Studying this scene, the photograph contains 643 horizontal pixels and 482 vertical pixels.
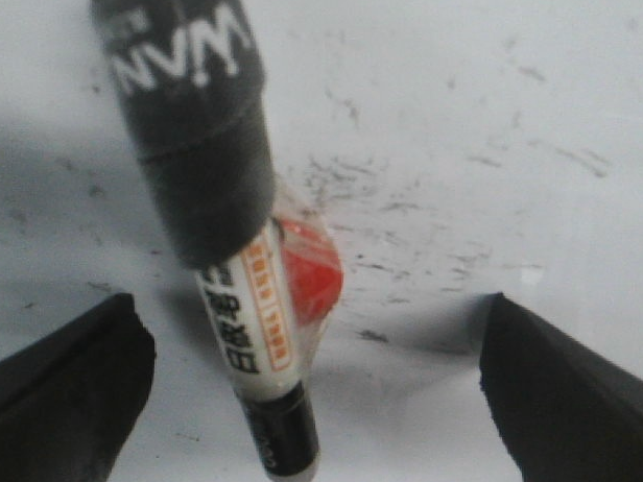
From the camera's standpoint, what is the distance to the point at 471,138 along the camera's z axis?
0.318 ft

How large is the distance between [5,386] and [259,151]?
0.151 feet

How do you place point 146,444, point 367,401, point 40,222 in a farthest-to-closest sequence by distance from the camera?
point 146,444
point 367,401
point 40,222

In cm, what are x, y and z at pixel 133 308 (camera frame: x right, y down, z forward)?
(-3.6, 1.3, 9.9)

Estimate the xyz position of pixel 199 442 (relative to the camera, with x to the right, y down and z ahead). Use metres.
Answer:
(-0.040, 0.066, 0.173)

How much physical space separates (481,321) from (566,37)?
69 millimetres

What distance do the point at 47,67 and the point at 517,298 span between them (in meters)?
0.111

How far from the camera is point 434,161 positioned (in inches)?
3.96

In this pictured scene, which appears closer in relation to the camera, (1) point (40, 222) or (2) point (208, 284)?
(2) point (208, 284)

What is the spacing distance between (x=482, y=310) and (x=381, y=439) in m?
0.064

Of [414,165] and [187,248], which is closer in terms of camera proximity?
[187,248]

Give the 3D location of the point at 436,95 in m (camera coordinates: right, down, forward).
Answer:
(0.021, -0.026, 0.092)

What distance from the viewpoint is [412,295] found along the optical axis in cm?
12.4

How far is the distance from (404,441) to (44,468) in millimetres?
117

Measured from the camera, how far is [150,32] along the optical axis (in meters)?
0.060

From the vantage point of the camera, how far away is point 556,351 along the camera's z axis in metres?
0.083

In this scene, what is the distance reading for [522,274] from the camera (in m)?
0.118

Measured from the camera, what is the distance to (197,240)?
0.079 metres

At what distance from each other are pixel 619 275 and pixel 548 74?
0.054 metres

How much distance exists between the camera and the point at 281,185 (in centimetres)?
10.6

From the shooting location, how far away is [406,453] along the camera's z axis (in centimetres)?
16.8

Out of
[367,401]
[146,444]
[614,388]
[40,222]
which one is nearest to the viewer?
[614,388]
